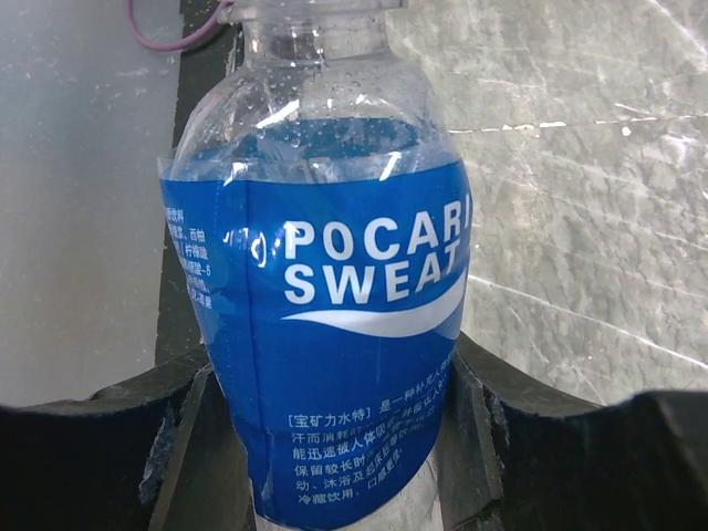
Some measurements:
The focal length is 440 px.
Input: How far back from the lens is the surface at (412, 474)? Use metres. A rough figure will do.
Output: 0.09
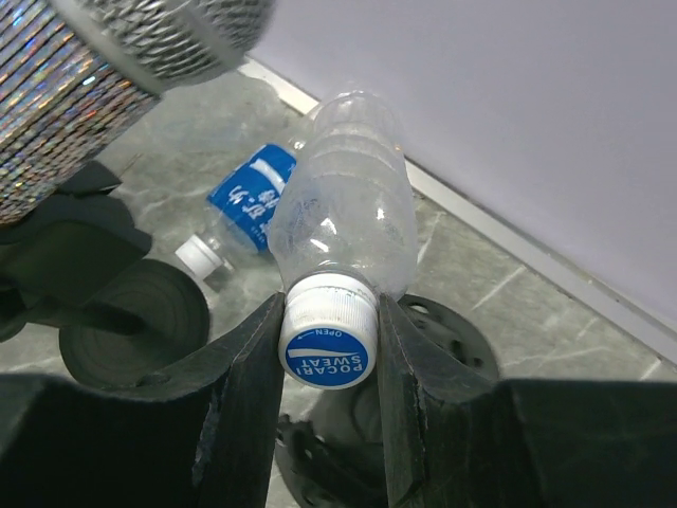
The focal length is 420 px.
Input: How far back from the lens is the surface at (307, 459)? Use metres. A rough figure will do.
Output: 0.17
